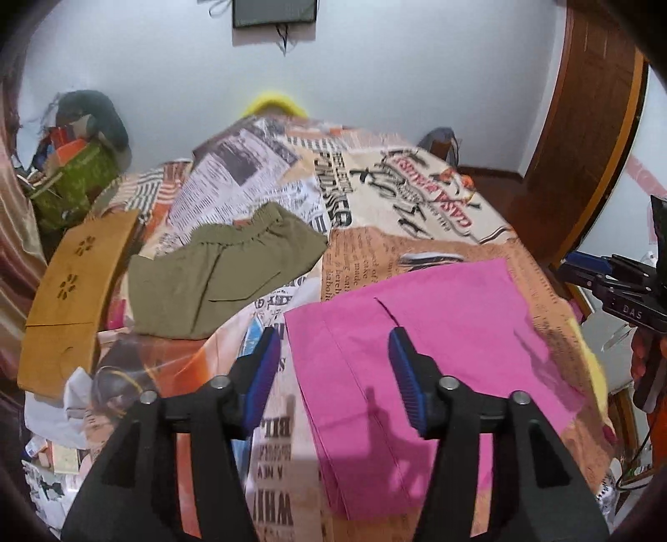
[request] How far is the surface at column 189, row 107 from where the picture was taken? Reply in plain English.
[reply] Its depth is about 99.5 cm.
[request] The surface at column 484, row 359 — depth? Reply in plain English.
[reply] 21.6 cm from the camera.
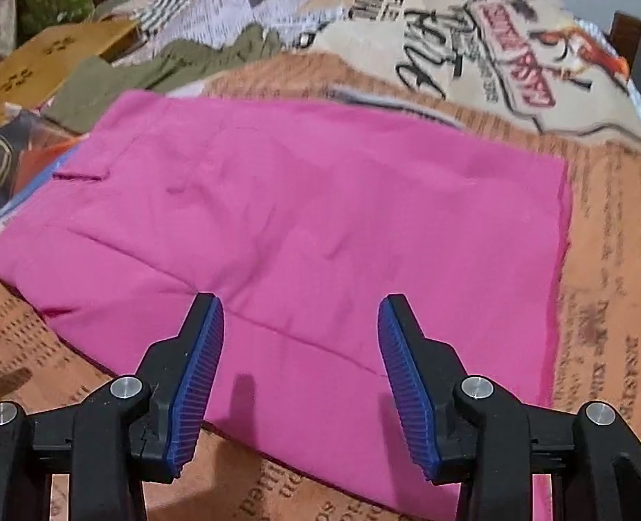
[request] How far is the surface at column 17, row 373 from where the picture was taken? Reply in plain English.
[reply] Its depth is about 15.0 cm.
[request] The surface at column 575, row 187 — depth? Reply in plain English.
[reply] 28.6 cm from the camera.
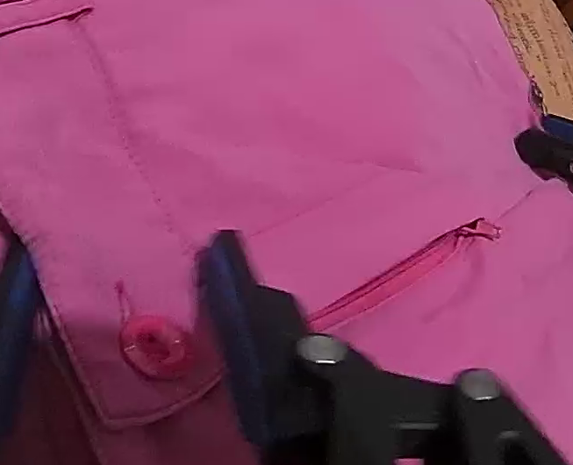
[request] How far is the surface at column 458, row 195 from where the picture was taken? Reply in plain English.
[reply] Its depth is about 16.3 cm.
[request] The surface at column 39, row 322 — depth? Reply in plain English.
[reply] 9.9 cm from the camera.
